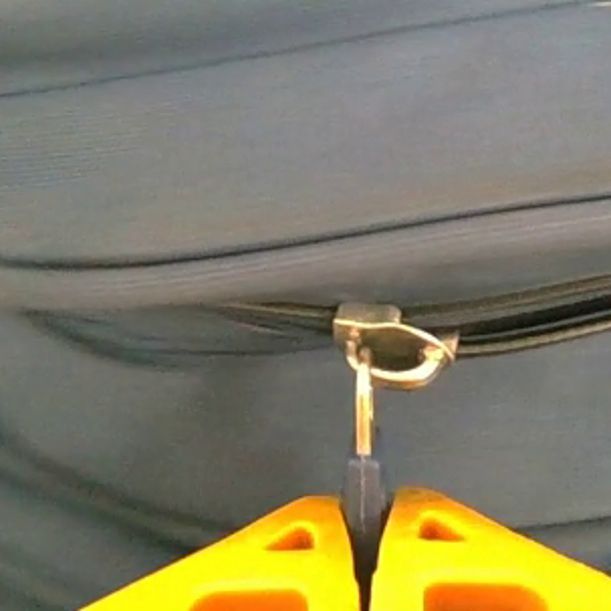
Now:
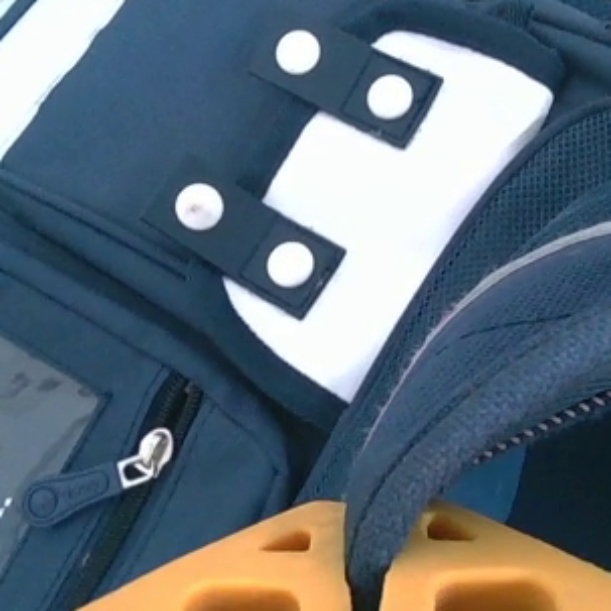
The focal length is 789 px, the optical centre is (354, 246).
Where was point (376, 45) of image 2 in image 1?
out of view
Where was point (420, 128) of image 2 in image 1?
out of view
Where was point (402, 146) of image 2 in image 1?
out of view
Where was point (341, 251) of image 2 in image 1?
out of view
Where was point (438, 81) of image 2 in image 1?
out of view
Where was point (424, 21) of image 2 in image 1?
out of view
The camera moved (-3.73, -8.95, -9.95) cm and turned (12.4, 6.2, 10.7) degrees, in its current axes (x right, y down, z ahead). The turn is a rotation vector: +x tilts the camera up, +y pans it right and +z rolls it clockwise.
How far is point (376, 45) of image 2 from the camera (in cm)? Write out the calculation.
Same point in image 1: out of view, so can't triangulate
Depth by eye ≈ 26.5 cm
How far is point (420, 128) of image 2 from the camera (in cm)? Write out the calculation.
Same point in image 1: out of view, so can't triangulate
Depth by eye ≈ 24.8 cm
